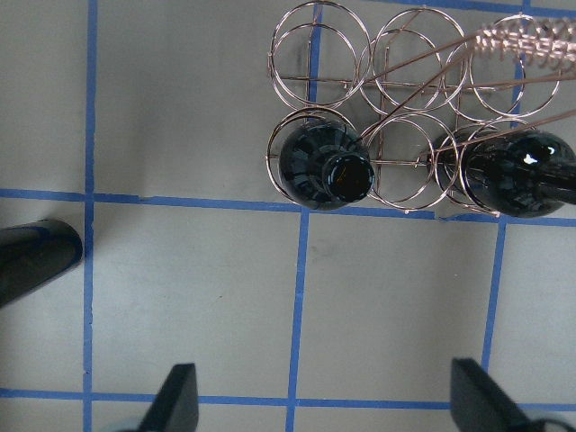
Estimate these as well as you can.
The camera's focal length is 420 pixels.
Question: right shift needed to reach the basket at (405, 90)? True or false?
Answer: True

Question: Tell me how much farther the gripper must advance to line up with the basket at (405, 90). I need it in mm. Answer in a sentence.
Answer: Along the tool axis, the basket at (405, 90) sits beyond the tool tip by 328 mm.

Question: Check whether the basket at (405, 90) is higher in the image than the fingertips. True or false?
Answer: True.

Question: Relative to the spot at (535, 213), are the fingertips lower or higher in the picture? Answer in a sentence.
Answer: In the picture, the fingertips appear lower than the spot at (535, 213).

